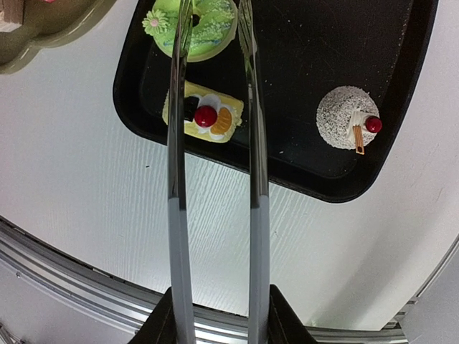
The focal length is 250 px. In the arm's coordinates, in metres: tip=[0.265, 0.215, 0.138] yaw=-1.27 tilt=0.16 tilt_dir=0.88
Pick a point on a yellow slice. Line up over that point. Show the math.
Yellow slice: at (203, 112)
Spot straight below the gripper: (235, 179)
Gap right in the picture ≈ -0.018 m
Gap up in the picture ≈ 0.066 m
Picture right, in the arm's axes = (cos(yaw), sin(yaw)) = (cos(-1.27), sin(-1.27)) = (0.296, -0.955)
Picture up, in the arm's axes = (-sin(yaw), cos(yaw)) = (0.955, 0.296)
Move = gap right * picture right + gap up * picture up = -0.018 * (0.296, -0.955) + 0.066 * (0.955, 0.296) = (0.058, 0.037) m
Target = tip + move = (0.265, 0.215) + (0.058, 0.037) = (0.323, 0.252) m
Length of the move = sqrt(0.058^2 + 0.037^2) = 0.069 m
Lined up to begin with (within 0.02 m)? 0.069 >= 0.02, so no
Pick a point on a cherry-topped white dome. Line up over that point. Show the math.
Cherry-topped white dome: at (349, 118)
Spot straight below the gripper: (235, 179)
Gap right in the picture ≈ 0.089 m
Gap up in the picture ≈ 0.062 m
Picture right, in the arm's axes = (cos(yaw), sin(yaw)) = (cos(-1.27), sin(-1.27)) = (0.296, -0.955)
Picture up, in the arm's axes = (-sin(yaw), cos(yaw)) = (0.955, 0.296)
Move = gap right * picture right + gap up * picture up = 0.089 * (0.296, -0.955) + 0.062 * (0.955, 0.296) = (0.086, -0.067) m
Target = tip + move = (0.265, 0.215) + (0.086, -0.067) = (0.351, 0.148) m
Length of the move = sqrt(0.086^2 + (-0.067)^2) = 0.109 m
Lined up to begin with (within 0.02 m)? 0.109 >= 0.02, so no
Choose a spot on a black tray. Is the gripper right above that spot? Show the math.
Black tray: at (301, 50)
Spot straight below the gripper: (235, 179)
Gap right in the picture ≈ 0.056 m
Gap up in the picture ≈ 0.117 m
Picture right, in the arm's axes = (cos(yaw), sin(yaw)) = (cos(-1.27), sin(-1.27)) = (0.296, -0.955)
Picture up, in the arm's axes = (-sin(yaw), cos(yaw)) = (0.955, 0.296)
Move = gap right * picture right + gap up * picture up = 0.056 * (0.296, -0.955) + 0.117 * (0.955, 0.296) = (0.128, -0.019) m
Target = tip + move = (0.265, 0.215) + (0.128, -0.019) = (0.393, 0.196) m
Length of the move = sqrt(0.128^2 + (-0.019)^2) = 0.129 m
Lined up (within 0.02 m)? 0.129 >= 0.02, so no
